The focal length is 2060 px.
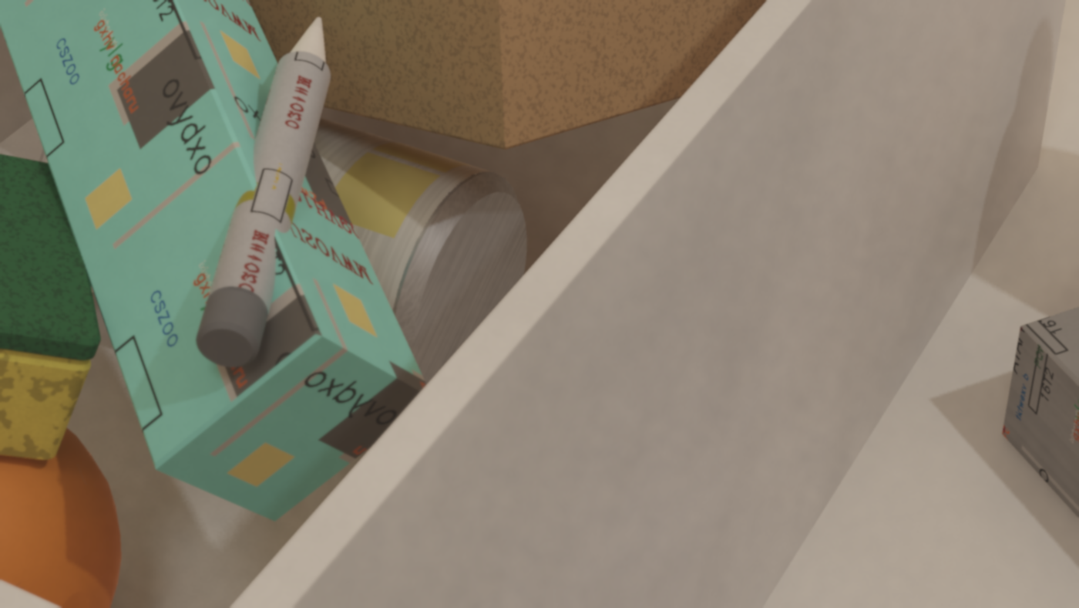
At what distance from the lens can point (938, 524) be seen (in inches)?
20.48

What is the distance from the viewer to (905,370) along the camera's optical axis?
22.01 inches

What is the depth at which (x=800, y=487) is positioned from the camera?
497mm

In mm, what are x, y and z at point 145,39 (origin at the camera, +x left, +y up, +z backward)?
(87, 59, -456)

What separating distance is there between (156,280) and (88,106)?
0.055m

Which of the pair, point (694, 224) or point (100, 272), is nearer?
point (694, 224)

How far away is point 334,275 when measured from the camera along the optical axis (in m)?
0.425

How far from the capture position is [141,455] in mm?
541

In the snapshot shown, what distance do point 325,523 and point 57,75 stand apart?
0.699 ft

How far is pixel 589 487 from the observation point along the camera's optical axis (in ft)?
1.198

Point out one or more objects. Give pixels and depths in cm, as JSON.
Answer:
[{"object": "marker", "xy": [266, 206], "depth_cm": 41.7}]

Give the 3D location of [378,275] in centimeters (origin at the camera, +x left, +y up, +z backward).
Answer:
(4.0, 0.7, -51.0)

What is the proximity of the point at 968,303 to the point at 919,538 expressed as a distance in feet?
0.313

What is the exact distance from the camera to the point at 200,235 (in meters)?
0.424

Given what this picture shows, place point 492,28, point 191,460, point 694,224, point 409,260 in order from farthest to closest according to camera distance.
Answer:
point 409,260 > point 492,28 > point 191,460 > point 694,224

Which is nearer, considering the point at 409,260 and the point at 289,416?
the point at 289,416

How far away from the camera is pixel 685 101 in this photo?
0.367 metres

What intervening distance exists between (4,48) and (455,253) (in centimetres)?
20.1
